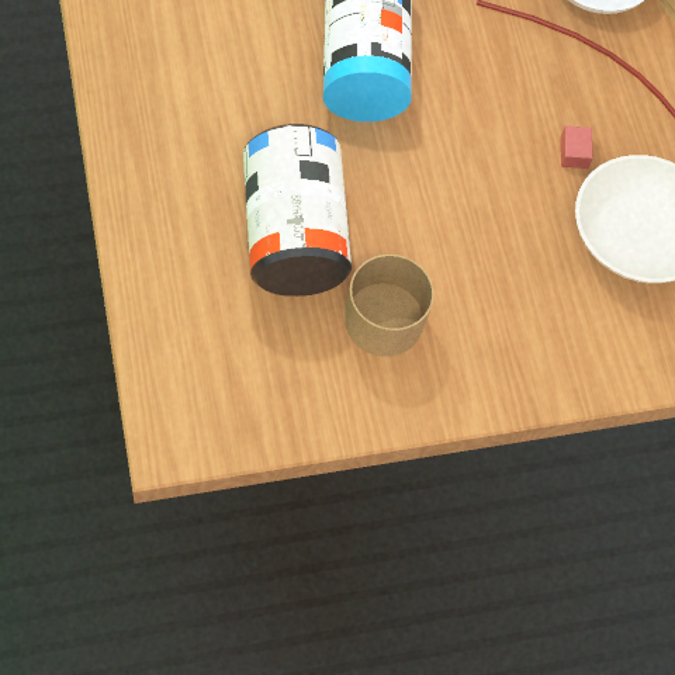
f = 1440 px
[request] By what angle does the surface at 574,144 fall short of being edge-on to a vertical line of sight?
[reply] around 89 deg
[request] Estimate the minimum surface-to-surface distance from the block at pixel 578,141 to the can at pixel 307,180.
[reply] around 18.0 centimeters
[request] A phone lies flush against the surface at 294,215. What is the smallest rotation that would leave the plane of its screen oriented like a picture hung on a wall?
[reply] around 82 deg
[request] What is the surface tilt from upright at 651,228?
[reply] around 90 deg
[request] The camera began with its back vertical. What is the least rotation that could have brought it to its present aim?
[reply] around 65 deg
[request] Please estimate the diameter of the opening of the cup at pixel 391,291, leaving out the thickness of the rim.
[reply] around 5.8 centimeters
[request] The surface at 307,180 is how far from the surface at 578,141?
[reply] around 23.7 centimeters
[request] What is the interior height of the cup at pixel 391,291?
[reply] around 4.4 centimeters
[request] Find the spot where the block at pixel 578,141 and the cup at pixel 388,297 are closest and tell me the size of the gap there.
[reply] around 16.9 centimeters
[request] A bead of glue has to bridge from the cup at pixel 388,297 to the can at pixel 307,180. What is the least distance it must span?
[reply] around 0.6 centimeters
